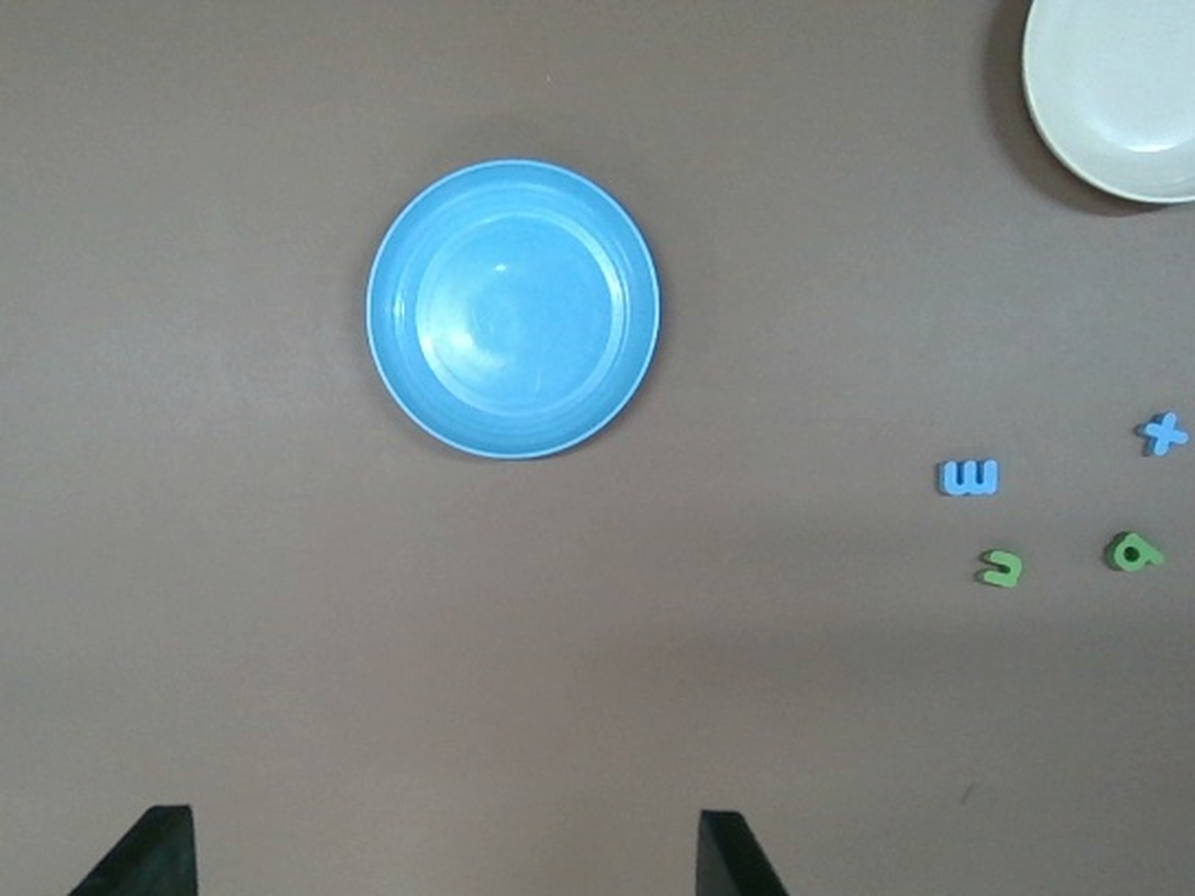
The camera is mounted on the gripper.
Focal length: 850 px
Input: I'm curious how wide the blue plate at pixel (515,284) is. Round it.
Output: 20 cm
